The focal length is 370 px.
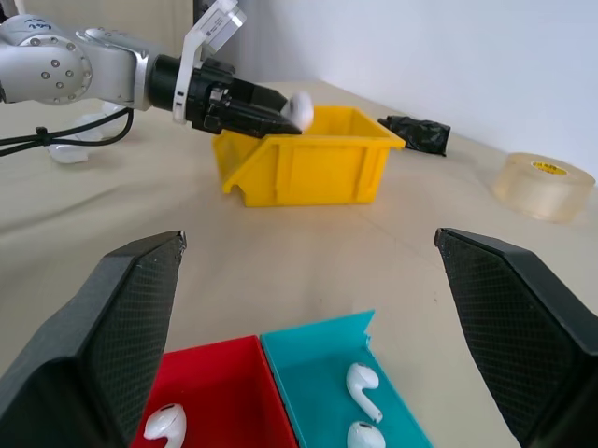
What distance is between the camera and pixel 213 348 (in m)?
0.19

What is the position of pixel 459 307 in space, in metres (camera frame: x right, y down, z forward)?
(0.041, 0.021, 0.091)

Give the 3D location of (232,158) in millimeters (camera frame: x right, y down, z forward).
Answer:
(-65, -67, 385)

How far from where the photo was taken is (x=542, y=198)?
0.45 meters

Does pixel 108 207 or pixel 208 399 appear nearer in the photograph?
pixel 208 399

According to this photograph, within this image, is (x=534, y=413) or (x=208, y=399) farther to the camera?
(x=208, y=399)

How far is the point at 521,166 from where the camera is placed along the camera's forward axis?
0.46 m

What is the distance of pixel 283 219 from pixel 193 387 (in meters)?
0.20

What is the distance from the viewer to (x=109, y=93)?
32.6 centimetres

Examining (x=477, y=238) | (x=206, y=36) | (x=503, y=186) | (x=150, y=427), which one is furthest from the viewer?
(x=503, y=186)

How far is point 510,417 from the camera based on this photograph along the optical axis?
0.230 ft

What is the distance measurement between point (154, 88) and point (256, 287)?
20.2 centimetres

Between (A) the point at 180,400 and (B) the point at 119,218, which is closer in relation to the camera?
(A) the point at 180,400

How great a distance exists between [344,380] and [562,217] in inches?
15.21

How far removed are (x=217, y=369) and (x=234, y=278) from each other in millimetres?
97

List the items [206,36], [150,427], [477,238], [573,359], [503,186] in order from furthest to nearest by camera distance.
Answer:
[503,186]
[206,36]
[150,427]
[477,238]
[573,359]

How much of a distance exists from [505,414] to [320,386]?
0.498 ft

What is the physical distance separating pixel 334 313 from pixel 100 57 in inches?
11.00

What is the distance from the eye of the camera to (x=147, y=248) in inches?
3.23

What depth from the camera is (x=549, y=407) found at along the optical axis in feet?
0.20

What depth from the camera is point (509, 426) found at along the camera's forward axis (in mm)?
70

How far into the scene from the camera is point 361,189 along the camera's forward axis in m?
0.41

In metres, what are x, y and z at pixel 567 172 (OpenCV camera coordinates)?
(0.333, -0.062, 0.448)
